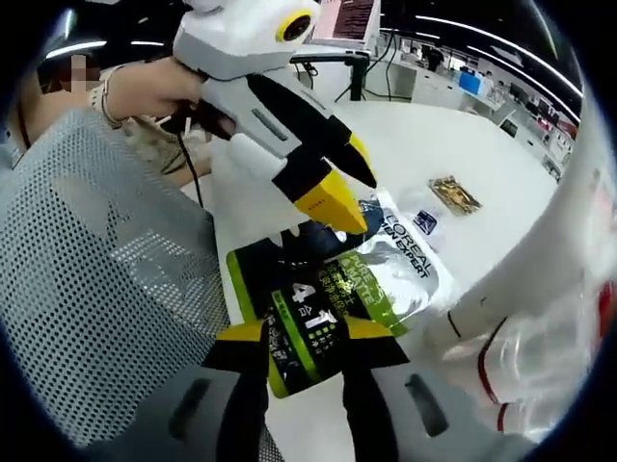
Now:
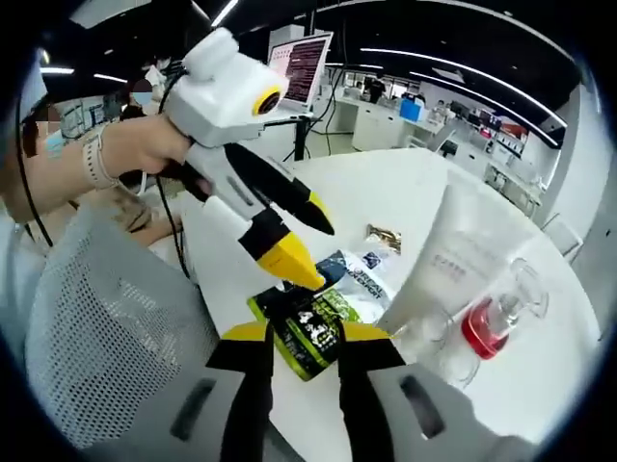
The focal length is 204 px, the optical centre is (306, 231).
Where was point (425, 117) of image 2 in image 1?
[485, 93]
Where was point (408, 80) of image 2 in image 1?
[466, 54]
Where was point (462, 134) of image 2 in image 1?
[521, 117]
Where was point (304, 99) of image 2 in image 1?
[360, 37]
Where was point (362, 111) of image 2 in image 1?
[421, 76]
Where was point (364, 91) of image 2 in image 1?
[422, 59]
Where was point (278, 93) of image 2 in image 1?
moved
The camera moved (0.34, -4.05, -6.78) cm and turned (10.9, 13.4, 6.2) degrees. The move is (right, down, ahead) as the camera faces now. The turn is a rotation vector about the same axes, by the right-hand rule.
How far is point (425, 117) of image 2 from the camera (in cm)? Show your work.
In image 1: (485, 93)
Lens distortion: too large to triangulate
Depth: about 234.7 cm
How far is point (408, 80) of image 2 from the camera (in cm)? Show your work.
In image 1: (466, 54)
Lens distortion: too large to triangulate
Depth: about 367.9 cm
